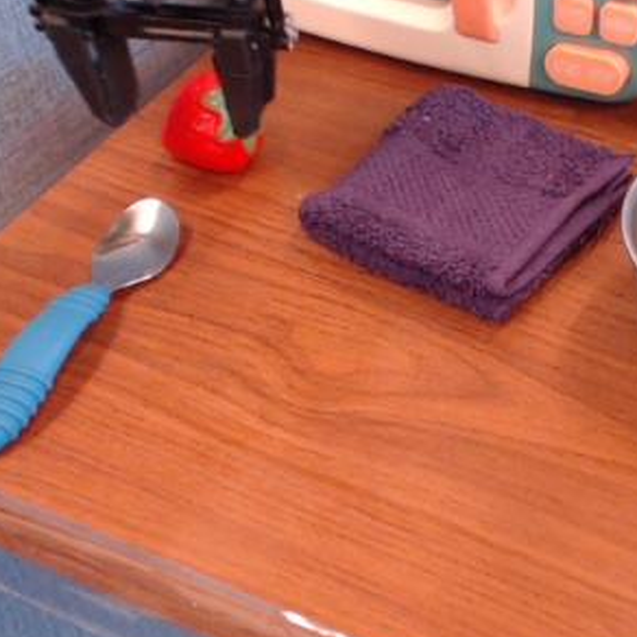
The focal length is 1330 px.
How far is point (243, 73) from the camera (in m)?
0.488
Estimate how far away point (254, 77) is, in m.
0.489
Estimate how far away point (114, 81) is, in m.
0.519
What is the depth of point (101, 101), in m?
0.514
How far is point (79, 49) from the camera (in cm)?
49.4
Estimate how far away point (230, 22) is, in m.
0.479
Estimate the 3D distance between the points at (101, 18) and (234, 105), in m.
0.057
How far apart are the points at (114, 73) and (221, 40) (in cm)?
6.4
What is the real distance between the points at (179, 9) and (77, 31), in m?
0.038
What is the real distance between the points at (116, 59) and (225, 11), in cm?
5.8
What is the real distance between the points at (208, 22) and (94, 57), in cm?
4.9
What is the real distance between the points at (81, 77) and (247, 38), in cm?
7.5
